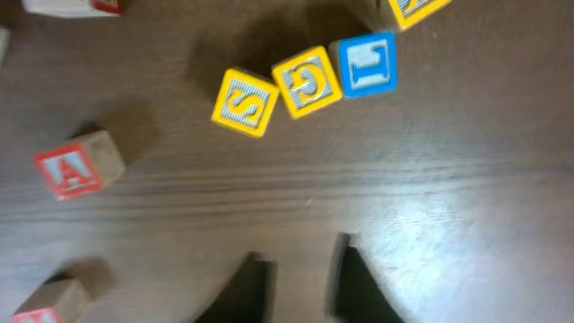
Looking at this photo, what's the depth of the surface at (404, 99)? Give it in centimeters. It's roughly 19.6 centimeters from the lens.
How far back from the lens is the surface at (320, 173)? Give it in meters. Around 0.212 meters.
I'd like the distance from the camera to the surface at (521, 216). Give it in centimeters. Approximately 23.6 centimeters.
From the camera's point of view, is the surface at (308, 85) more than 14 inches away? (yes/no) no
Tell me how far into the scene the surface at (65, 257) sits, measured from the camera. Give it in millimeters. About 226 millimeters.
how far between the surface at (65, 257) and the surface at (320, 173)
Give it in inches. That's roughly 8.2 inches.
